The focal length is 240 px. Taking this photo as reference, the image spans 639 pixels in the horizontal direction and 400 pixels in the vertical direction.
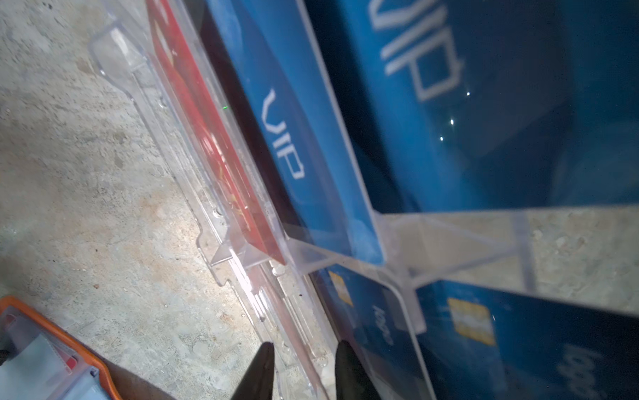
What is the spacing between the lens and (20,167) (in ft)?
0.414

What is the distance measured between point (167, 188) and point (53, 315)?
125 mm

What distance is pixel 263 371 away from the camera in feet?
0.236

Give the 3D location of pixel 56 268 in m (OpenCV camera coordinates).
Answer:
(-0.173, 0.041, 0.139)

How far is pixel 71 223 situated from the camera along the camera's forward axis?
134 millimetres

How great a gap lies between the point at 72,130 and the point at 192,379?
0.172 metres

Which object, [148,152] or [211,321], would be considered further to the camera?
[211,321]

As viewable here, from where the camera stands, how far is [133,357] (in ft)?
0.509

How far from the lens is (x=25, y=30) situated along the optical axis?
115 mm

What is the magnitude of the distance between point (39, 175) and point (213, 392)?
177mm

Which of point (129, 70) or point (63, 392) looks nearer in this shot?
point (129, 70)

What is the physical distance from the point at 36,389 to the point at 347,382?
235mm

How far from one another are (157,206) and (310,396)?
16.8cm

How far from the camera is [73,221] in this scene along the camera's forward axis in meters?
0.134

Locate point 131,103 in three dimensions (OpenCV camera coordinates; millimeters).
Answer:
(-102, -48, 125)

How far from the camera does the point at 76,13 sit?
0.380ft

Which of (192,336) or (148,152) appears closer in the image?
(148,152)

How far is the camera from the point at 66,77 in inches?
4.73

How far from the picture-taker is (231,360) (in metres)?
0.160

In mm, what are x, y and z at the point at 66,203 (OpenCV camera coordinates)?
(-153, 1, 132)
